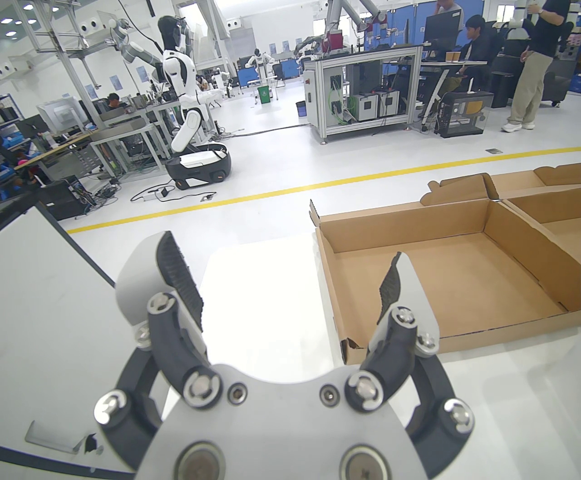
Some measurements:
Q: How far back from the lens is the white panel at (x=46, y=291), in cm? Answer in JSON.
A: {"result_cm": 33.3}
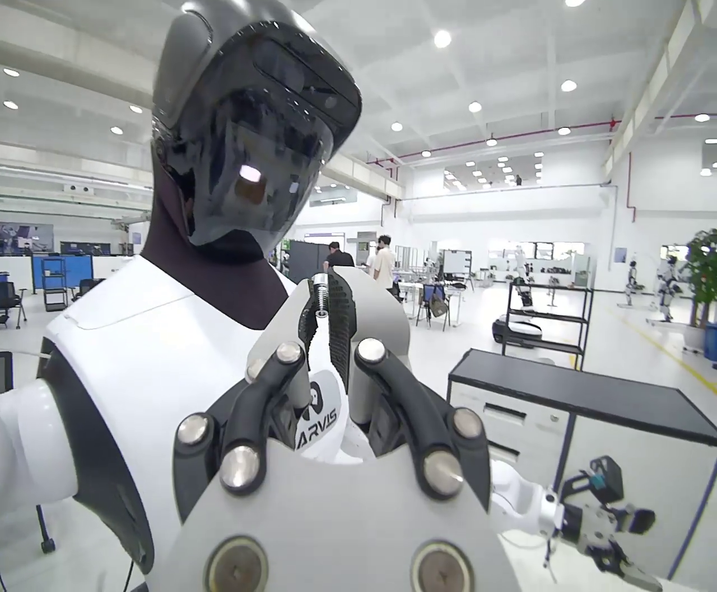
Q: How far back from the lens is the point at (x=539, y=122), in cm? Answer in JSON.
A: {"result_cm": 503.6}
